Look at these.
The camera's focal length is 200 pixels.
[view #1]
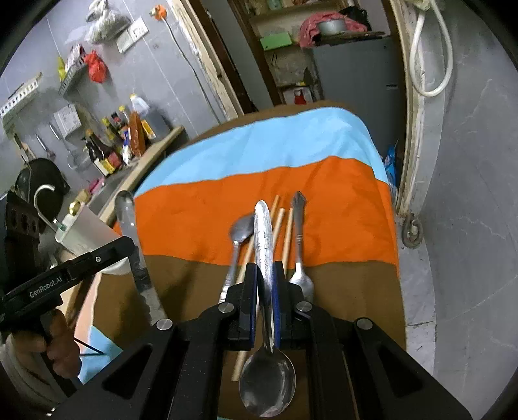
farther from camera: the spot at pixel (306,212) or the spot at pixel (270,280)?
the spot at pixel (306,212)

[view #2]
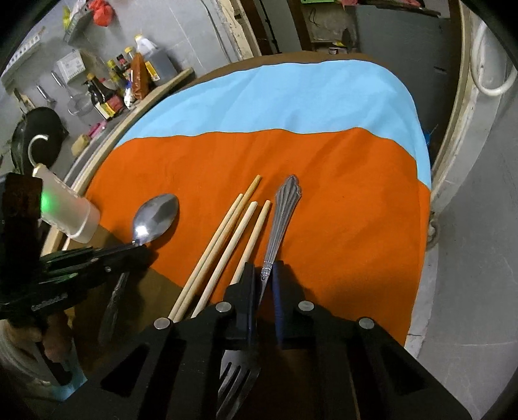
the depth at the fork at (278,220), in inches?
5 inches

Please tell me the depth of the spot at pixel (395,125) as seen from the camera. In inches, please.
5 inches

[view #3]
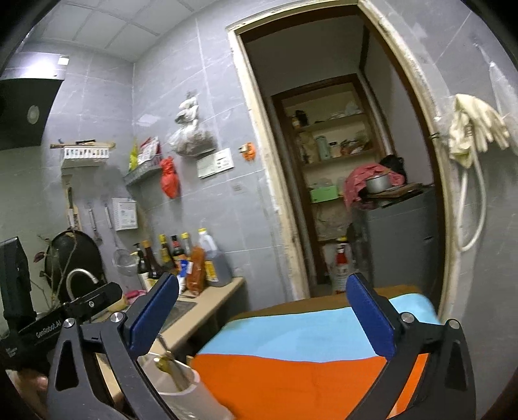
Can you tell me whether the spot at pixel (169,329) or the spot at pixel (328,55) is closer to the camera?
the spot at pixel (169,329)

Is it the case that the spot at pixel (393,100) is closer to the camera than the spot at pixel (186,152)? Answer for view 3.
nope

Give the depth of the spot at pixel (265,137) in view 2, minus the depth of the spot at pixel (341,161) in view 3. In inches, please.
-67 inches

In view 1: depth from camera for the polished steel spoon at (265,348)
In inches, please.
4 inches

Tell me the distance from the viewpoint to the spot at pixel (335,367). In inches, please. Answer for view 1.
2 inches

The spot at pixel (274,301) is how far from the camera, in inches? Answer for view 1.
3 inches

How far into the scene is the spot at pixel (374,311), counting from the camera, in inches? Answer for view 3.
3 inches

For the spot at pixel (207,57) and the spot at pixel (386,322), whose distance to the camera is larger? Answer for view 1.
the spot at pixel (207,57)

